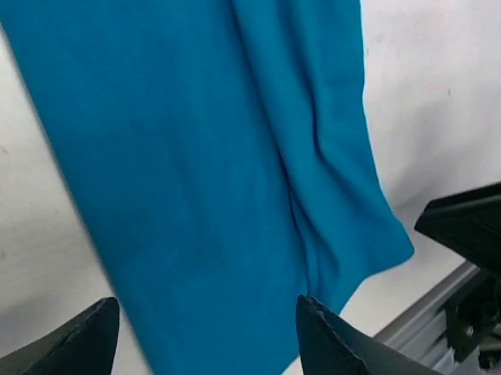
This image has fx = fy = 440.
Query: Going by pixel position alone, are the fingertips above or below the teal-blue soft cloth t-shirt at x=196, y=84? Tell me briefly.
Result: The fingertips appear below the teal-blue soft cloth t-shirt at x=196, y=84 in the 2D image.
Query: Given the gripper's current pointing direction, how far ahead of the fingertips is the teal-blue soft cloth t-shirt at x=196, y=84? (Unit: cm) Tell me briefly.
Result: Still 10.9 cm.
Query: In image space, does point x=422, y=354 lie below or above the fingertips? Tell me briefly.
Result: Point x=422, y=354 appears below the fingertips in the picture.
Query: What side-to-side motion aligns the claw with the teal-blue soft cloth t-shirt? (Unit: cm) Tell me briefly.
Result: About 0.8 cm to the left, I think.
